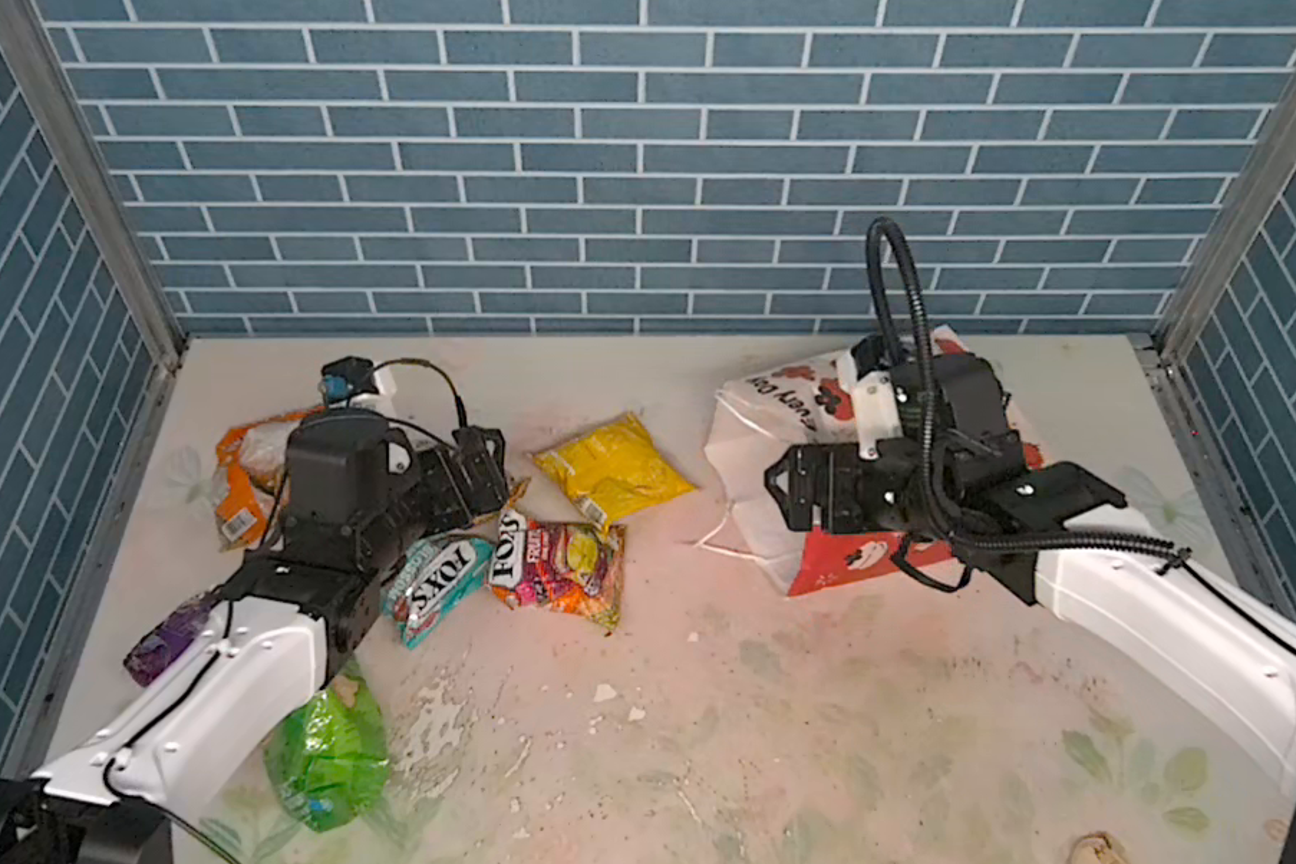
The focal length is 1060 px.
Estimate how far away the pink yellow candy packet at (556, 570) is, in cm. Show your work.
True span ≈ 12.7 cm
Endpoints: (490, 563), (623, 577)
Span in the image = √((623 - 490)² + (577 - 563)²) = 134 px
Distance from the camera = focal length · true span / span in the image = 1060 · 12.7 / 134 = 100.5 cm
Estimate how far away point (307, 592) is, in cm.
63.7
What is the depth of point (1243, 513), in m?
1.156
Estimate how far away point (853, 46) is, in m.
0.998
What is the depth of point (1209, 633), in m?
0.529
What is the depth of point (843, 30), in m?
0.989
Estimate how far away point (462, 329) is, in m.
1.279
